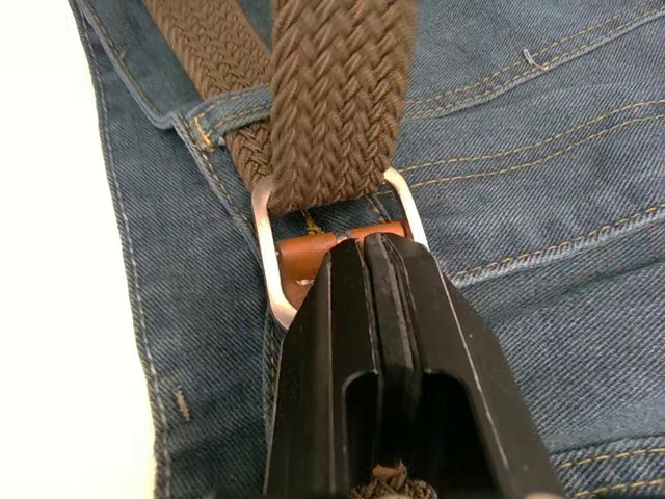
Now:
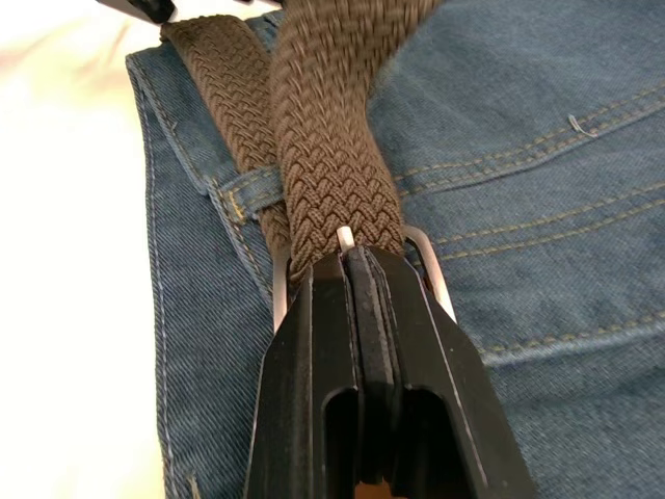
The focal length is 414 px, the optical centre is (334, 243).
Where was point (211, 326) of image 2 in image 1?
[184, 252]
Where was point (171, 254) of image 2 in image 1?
[133, 185]
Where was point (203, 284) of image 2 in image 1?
[171, 213]
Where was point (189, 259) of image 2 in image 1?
[153, 190]
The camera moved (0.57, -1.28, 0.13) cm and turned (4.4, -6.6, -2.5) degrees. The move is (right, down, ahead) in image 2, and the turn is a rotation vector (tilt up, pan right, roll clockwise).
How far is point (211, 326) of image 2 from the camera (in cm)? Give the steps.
Match in image 1: (184, 252)
Lens distortion: small
Corrected for the turn = (184, 252) rotated by (-4.4, 6.6, 2.5) degrees = (235, 278)
Parallax in y = 278 − 326 = -48 px
Pixels from centre = 278 − 243 = 35 px
Depth = (focal length × move down − pixels from centre × move ahead) / parallax = (414 × (-1.28) − 35 × 0.13) / (-48) = (-529.92 − 4.55) / (-48) = -534.47 / (-48) = 11.1 cm
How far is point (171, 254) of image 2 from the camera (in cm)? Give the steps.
Match in image 1: (133, 185)
Lens distortion: small
Corrected for the turn = (133, 185) rotated by (-4.4, 6.6, 2.5) degrees = (192, 212)
Parallax in y = 212 − 254 = -42 px
Pixels from centre = 212 − 243 = -31 px
Depth = (focal length × move down − pixels from centre × move ahead) / parallax = (414 × (-1.28) − (-31) × 0.13) / (-42) = (-529.92 − (-4.03)) / (-42) = -525.89 / (-42) = 12.5 cm
